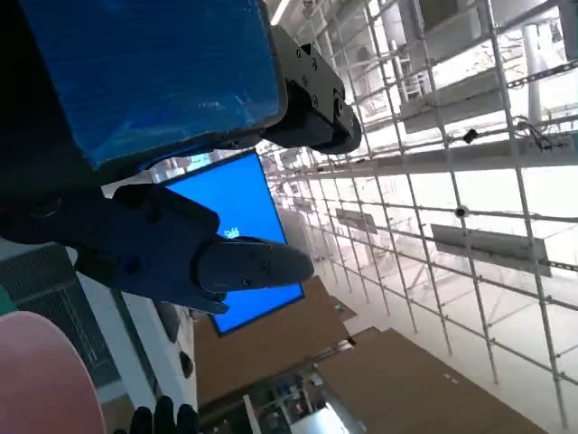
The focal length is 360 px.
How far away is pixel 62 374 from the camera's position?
0.330 metres

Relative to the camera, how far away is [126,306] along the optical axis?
1022mm

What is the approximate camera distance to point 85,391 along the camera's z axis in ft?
1.125

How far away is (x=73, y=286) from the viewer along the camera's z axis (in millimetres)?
1027

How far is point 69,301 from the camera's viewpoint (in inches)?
40.64

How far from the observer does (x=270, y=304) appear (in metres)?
1.325

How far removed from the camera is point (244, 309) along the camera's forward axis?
4.244 feet

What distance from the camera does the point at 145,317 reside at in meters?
1.024

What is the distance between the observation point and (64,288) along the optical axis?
1.023m
